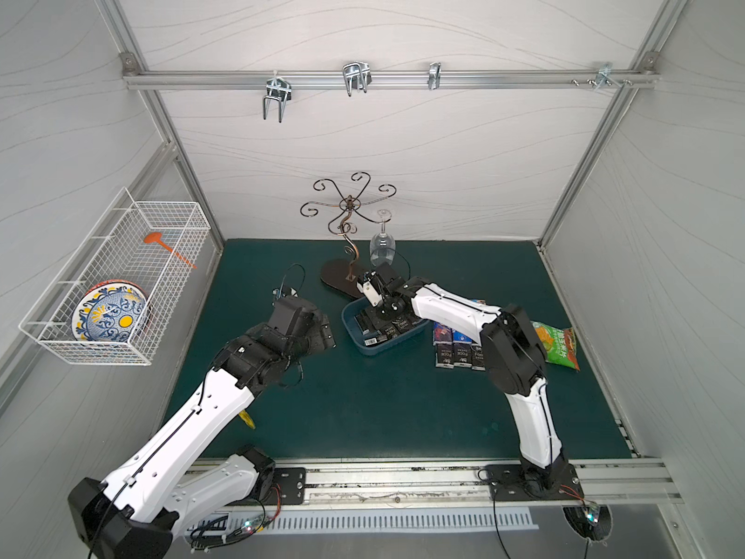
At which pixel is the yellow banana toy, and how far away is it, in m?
(243, 415), 0.801 m
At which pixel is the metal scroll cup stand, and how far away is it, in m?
(342, 224), 0.959 m
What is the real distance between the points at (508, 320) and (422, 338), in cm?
43.2
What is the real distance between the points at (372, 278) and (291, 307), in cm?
28.4
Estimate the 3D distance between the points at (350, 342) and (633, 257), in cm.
75.4
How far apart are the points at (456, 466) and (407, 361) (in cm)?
28.3
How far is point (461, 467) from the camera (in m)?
0.789
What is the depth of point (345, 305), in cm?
98.1
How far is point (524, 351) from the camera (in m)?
0.574
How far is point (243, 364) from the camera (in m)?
0.492
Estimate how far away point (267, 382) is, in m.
0.495
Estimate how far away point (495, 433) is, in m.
0.828
